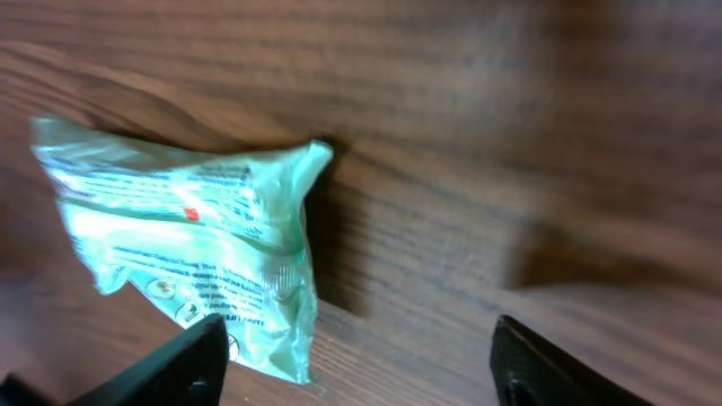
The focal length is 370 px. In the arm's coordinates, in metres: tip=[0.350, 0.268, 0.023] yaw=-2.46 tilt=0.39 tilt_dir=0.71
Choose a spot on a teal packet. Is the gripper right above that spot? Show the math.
Teal packet: at (184, 219)
Where the gripper would land: (395, 267)
Offset right in the picture ≈ -0.065 m
Offset up in the picture ≈ 0.017 m
Picture right, in the arm's axes = (cos(yaw), sin(yaw)) = (cos(-2.46), sin(-2.46)) = (-0.777, -0.630)
Picture up, in the arm's axes = (-sin(yaw), cos(yaw)) = (0.630, -0.777)
Move = offset right × picture right + offset up × picture up = -0.065 × (-0.777, -0.630) + 0.017 × (0.630, -0.777) = (0.061, 0.028) m
Target = tip + move = (0.350, 0.268) + (0.061, 0.028) = (0.411, 0.296) m
Length of the move = √(0.061² + 0.028²) = 0.067 m
Lined up (within 0.02 m)? 0.067 ≥ 0.02, so no
